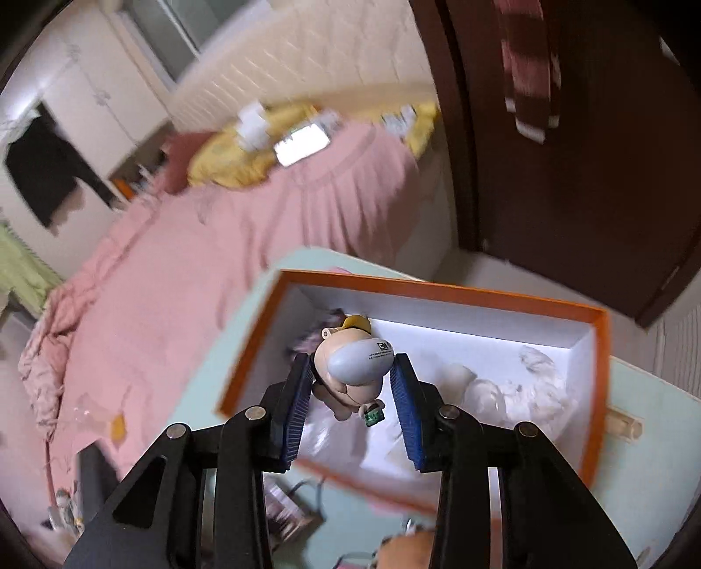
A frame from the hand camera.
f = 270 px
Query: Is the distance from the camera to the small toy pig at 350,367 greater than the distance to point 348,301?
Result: no
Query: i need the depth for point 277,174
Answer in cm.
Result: 65.8 cm
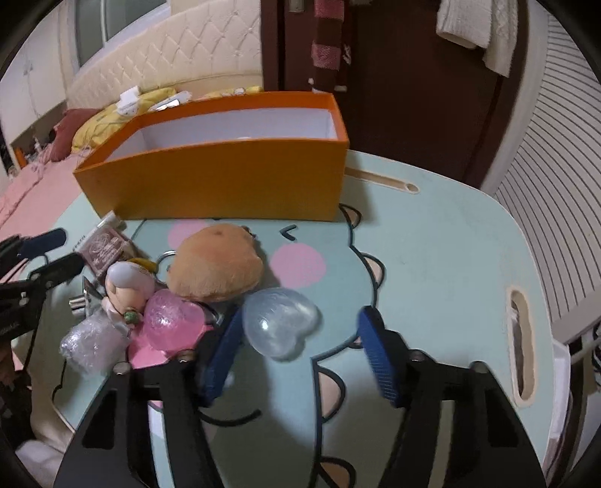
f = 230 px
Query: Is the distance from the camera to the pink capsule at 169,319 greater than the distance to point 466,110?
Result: no
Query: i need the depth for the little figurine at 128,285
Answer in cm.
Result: 10.2 cm
